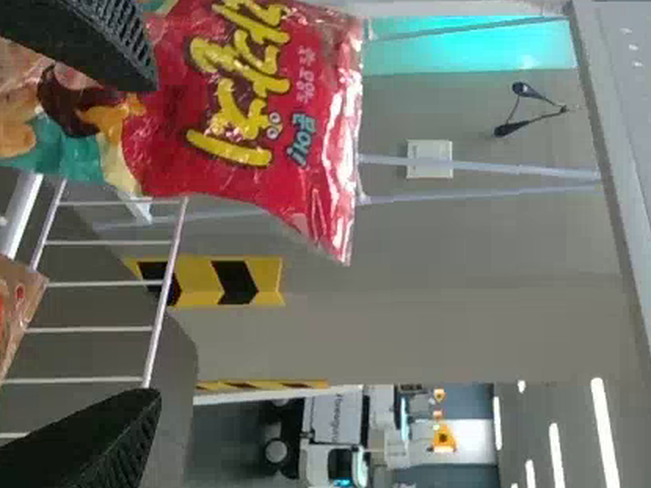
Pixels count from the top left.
the spot at (441,226) or the spot at (192,98) nearer to camera
the spot at (192,98)
In three-dimensional space, how far apart are the spot at (317,383) and the spot at (258,265)?
0.76 meters
At what distance from the camera does the spot at (317,383) appear?
2.13 meters
The spot at (392,140) — depth?
1.67 meters
Is the gap between the camera and the spot at (258,265) smaller than 3 meters? (Y/N)
Y
At what distance from the camera does the spot at (328,367) appear?
1.99 meters
